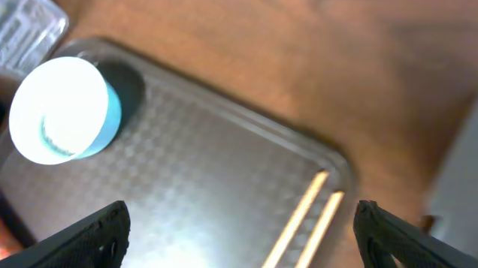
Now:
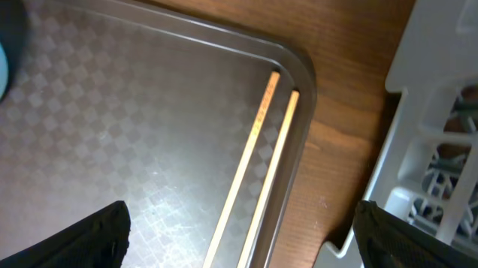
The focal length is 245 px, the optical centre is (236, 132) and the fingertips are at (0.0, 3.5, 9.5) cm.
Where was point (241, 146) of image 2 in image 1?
[281, 229]
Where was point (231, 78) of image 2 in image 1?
[282, 168]
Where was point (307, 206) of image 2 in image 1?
out of view
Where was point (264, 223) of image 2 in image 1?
out of view
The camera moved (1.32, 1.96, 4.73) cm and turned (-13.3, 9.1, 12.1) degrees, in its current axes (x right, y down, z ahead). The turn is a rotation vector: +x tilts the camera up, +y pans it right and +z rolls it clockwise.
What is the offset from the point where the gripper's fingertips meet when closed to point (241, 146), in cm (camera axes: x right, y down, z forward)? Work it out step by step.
Match in image 1: (281, 229)
Lens distortion: small, but the point shifts too little to triangulate reliably
Depth by eye ≈ 22.9 cm
Right of the camera = (x − centre x) × depth ÷ focal length = (241 − 236) × 22.9 ÷ 245 = 0.5 cm
Down from the camera = (y − centre y) × depth ÷ focal length = (146 − 132) × 22.9 ÷ 245 = 1.3 cm
From the fingertips = (right, down, depth) − fingertips = (0.5, 1.3, 22.9) − (0.0, 3.5, 9.5) = (0.5, -2.2, 13.4) cm
Between the fingers? no
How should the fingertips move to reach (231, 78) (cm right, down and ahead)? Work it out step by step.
Match in image 1: (282, 168)
Lens distortion: small
With the camera's turn undone = (282, 168) rotated by (13.3, -9.1, -12.1) degrees = (243, 105)
Disparity in y = 105 − 78 = 27 px
Pixels from centre = 105 − 132 = -27 px
Depth = (focal length × move down − pixels from centre × move ahead) ÷ disparity = (245 × 1.96 − (-27) × 4.73) ÷ 27 = (480.2 − (-127.71)) ÷ 27 = 607.91 ÷ 27 = 22.5 cm
Right of the camera = (x − centre x) × depth ÷ focal length = (231 − 236) × 22.5 ÷ 245 = -0.5 cm
Down from the camera = (y − centre y) × depth ÷ focal length = (78 − 132) × 22.5 ÷ 245 = -5.0 cm
From the fingertips = (right, down, depth) − fingertips = (-0.5, -5.0, 22.5) − (0.0, 3.5, 9.5) = (-0.5, -8.5, 13.0) cm
Between the fingers? no
